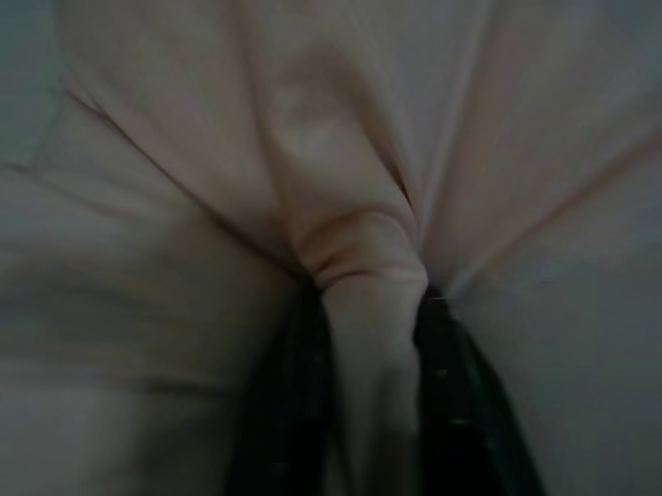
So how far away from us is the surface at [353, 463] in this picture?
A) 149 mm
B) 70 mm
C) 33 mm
B
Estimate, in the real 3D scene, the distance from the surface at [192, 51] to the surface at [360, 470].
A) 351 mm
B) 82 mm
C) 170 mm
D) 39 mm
B
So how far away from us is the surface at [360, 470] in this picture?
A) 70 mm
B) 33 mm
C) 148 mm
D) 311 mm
A
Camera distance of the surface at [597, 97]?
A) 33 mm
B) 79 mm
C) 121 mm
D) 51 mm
B
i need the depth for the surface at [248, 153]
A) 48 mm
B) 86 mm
B
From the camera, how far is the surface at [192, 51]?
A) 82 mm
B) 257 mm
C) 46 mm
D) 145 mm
A
